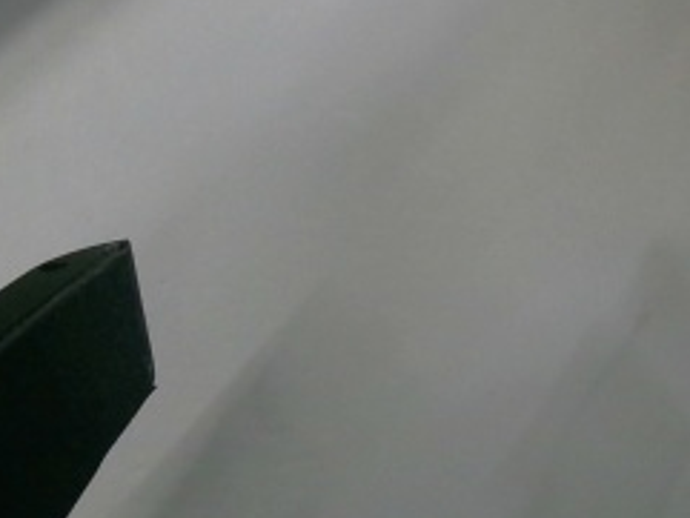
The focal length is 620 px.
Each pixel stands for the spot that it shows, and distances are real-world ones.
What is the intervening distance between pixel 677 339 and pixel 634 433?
2.0 centimetres

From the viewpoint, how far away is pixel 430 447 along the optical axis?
0.356 ft

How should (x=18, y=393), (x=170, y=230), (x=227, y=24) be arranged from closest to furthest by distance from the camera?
(x=18, y=393) → (x=170, y=230) → (x=227, y=24)

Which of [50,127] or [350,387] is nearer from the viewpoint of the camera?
[350,387]

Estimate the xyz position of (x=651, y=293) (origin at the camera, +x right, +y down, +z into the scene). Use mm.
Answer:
(58, 6, 112)

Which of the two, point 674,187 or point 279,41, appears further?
point 279,41

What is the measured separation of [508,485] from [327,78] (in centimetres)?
9.7

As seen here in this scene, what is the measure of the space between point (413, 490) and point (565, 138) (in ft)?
0.26

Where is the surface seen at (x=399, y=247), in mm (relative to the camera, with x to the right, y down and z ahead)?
(11, -2, 126)

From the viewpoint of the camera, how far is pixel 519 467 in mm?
104

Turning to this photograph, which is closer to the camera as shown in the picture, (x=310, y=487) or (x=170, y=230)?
(x=310, y=487)

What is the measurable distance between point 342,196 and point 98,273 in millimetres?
61

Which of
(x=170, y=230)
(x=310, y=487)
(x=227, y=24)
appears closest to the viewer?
(x=310, y=487)

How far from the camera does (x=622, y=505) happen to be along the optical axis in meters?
0.10

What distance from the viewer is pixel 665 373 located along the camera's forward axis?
4.17 inches

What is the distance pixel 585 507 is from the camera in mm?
99

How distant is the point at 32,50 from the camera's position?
0.17m

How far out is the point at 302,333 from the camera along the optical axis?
122 millimetres

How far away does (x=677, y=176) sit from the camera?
12.1 centimetres

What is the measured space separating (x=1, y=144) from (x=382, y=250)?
0.10 meters

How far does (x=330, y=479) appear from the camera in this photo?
0.359ft

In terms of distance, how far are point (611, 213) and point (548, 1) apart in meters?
0.06

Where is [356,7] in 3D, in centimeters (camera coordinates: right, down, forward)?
(0.3, -6.2, 15.5)
